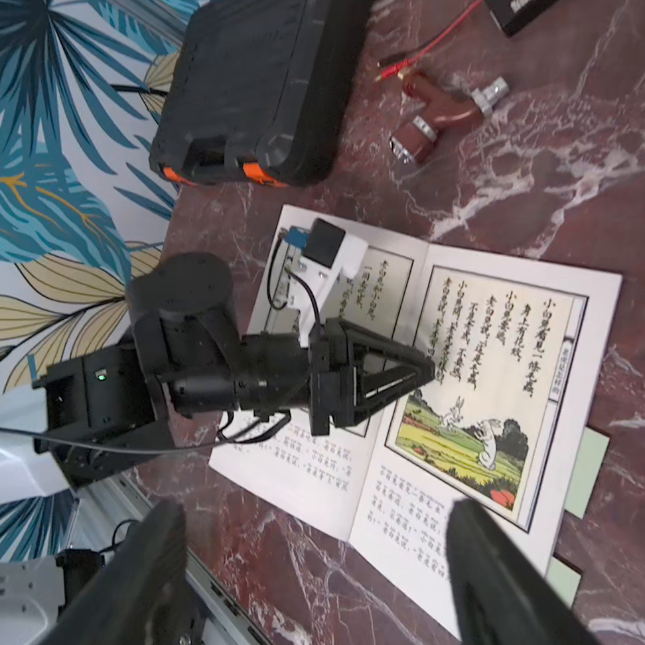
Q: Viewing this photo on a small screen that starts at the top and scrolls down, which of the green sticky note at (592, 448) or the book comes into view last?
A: the green sticky note
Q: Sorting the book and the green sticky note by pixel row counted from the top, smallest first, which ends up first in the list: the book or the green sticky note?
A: the book
